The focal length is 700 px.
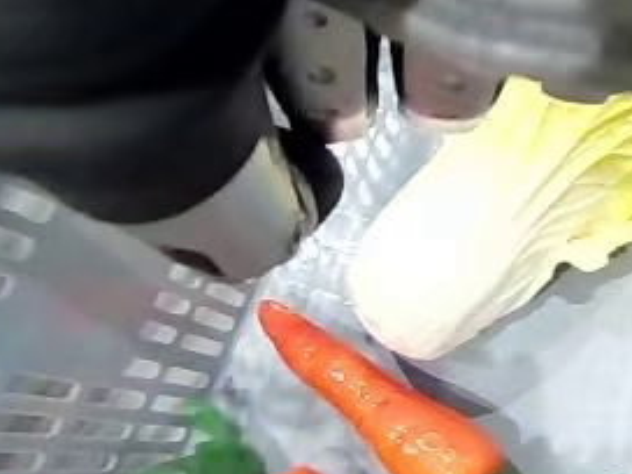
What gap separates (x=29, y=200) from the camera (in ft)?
0.88

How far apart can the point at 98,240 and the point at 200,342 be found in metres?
0.10

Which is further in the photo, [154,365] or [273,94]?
[154,365]

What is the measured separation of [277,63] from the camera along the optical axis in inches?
3.96

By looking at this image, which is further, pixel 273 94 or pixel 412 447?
pixel 412 447

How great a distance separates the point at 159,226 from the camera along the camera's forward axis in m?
0.09

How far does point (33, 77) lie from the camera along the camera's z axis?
0.201ft

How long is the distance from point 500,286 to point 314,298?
0.351 ft

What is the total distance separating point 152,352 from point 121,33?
0.985 ft

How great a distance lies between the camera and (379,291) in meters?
0.31

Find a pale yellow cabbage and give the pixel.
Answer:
[530, 205]

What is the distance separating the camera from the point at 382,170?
1.219 ft

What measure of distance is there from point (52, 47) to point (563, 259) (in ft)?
0.90

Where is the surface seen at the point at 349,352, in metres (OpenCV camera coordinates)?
(0.016, 0.052, 0.330)

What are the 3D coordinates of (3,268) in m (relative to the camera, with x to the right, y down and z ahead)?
(-0.117, 0.011, 0.268)

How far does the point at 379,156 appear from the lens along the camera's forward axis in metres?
0.37

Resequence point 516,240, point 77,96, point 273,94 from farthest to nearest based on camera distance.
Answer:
point 516,240 → point 273,94 → point 77,96

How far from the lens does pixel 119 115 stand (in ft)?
0.22
